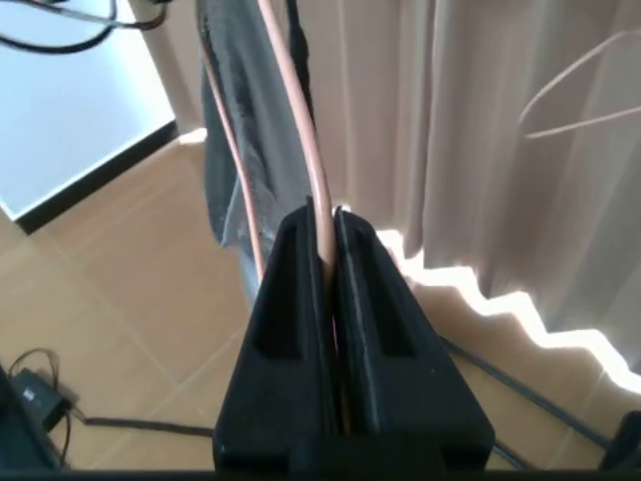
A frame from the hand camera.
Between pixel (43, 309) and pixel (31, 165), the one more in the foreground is pixel (43, 309).
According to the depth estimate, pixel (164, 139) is 1.87 m from the camera.
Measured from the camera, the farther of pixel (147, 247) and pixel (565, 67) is pixel (147, 247).
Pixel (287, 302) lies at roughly 0.10 m from the camera.
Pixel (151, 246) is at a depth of 1.52 m.
